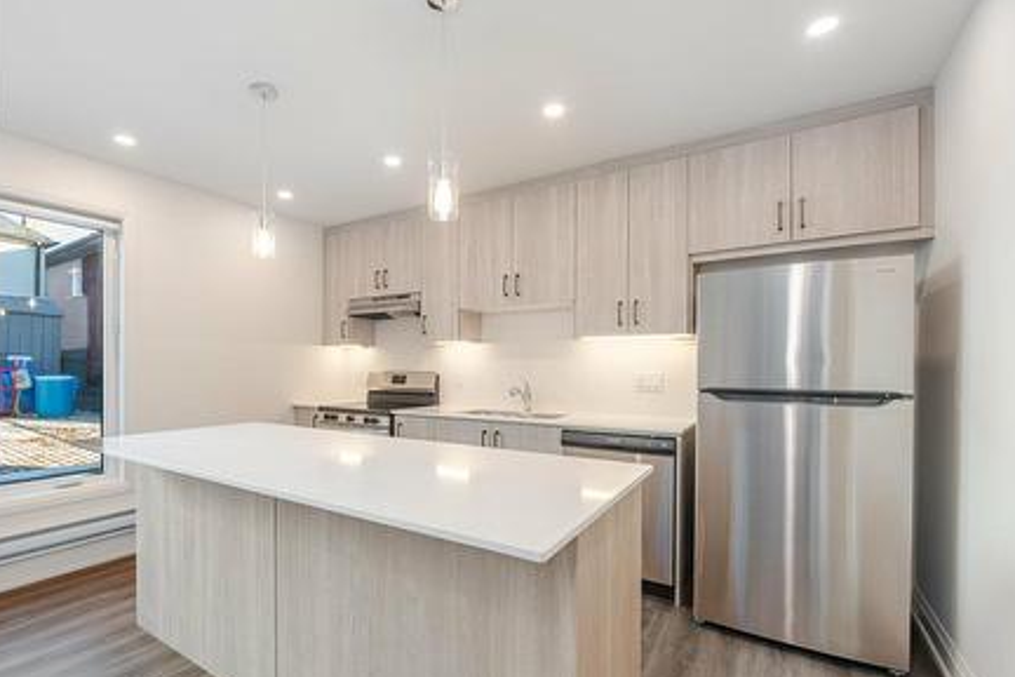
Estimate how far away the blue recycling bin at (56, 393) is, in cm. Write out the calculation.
Edge pixels: (33, 396), (77, 396)
Actual size ≈ 28.7 cm
Apparent size = 77 - 33 = 44 px
Focal length ≈ 500 px
Depth = focal length * actual size / apparent size = 500 * 28.7 / 44 = 326.1 cm
